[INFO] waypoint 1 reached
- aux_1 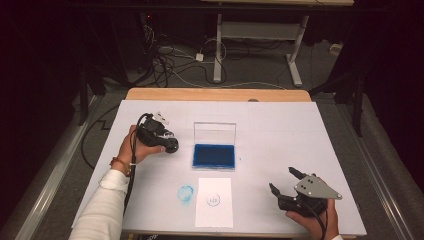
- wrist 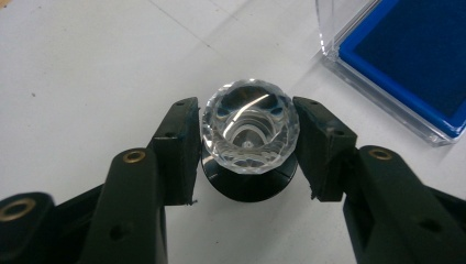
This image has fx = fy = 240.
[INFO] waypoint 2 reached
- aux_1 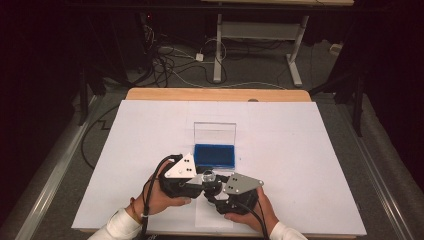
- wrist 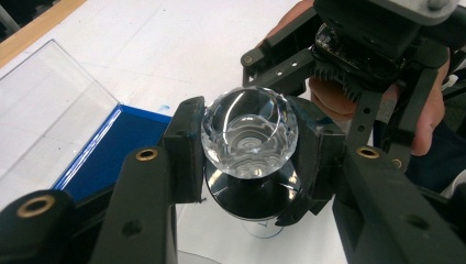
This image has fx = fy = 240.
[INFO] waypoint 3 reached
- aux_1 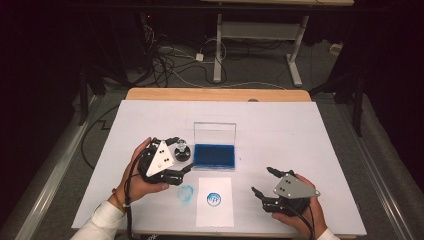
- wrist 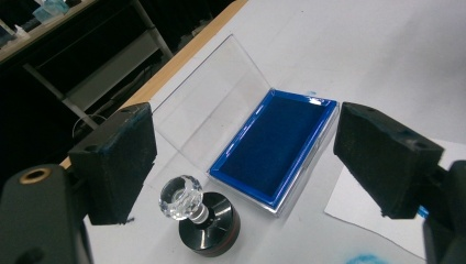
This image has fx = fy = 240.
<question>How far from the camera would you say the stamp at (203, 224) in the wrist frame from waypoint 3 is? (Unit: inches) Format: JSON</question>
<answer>{"result_in": 7.9}</answer>
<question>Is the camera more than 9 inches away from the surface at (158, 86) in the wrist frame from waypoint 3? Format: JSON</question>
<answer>{"result": true}</answer>
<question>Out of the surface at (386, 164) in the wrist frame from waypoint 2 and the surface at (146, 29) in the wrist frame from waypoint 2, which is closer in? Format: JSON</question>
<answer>{"result": "surface at (386, 164) in the wrist frame from waypoint 2"}</answer>
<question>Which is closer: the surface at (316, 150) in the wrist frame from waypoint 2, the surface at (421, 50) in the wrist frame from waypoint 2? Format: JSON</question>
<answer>{"result": "surface at (316, 150) in the wrist frame from waypoint 2"}</answer>
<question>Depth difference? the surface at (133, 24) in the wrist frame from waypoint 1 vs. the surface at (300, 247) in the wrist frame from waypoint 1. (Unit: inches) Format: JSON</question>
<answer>{"result_in": 1.8}</answer>
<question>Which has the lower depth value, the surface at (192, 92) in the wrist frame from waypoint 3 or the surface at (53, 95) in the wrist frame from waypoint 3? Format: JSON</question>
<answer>{"result": "surface at (192, 92) in the wrist frame from waypoint 3"}</answer>
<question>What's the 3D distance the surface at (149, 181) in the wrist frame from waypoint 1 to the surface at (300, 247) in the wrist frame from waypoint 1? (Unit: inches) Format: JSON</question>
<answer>{"result_in": 4.2}</answer>
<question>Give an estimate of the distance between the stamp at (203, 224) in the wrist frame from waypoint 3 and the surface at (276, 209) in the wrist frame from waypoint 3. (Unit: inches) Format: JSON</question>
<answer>{"result_in": 2.5}</answer>
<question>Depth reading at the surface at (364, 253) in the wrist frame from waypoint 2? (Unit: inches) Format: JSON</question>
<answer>{"result_in": 2.4}</answer>
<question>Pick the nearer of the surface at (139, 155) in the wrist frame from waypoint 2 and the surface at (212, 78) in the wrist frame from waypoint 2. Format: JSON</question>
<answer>{"result": "surface at (139, 155) in the wrist frame from waypoint 2"}</answer>
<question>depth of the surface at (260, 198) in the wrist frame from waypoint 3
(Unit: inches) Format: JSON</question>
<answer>{"result_in": 8.4}</answer>
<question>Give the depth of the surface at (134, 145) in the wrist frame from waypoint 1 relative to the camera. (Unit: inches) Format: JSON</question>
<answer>{"result_in": 6.1}</answer>
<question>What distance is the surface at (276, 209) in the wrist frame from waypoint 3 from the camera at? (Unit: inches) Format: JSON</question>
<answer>{"result_in": 8.0}</answer>
